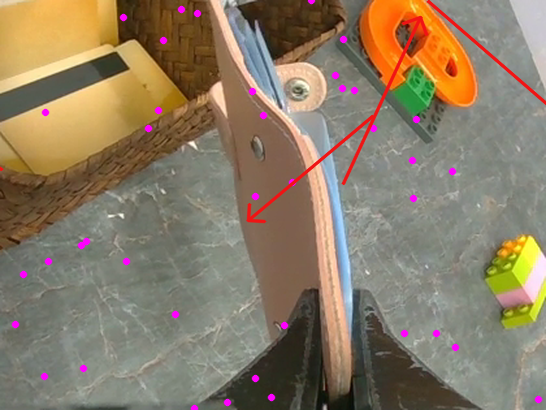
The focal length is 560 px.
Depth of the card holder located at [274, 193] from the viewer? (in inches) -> Around 5.4 in.
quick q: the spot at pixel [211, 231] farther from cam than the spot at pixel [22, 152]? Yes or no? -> Yes.
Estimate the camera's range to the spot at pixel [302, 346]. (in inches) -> Around 4.0 in.
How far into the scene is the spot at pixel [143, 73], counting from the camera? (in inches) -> Around 13.7 in.
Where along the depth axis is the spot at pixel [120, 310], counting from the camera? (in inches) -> Around 12.1 in.
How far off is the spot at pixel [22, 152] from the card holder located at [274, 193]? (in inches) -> Around 7.6 in.
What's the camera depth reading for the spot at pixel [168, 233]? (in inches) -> Around 13.4 in.
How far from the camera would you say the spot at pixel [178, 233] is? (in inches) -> Around 13.5 in.
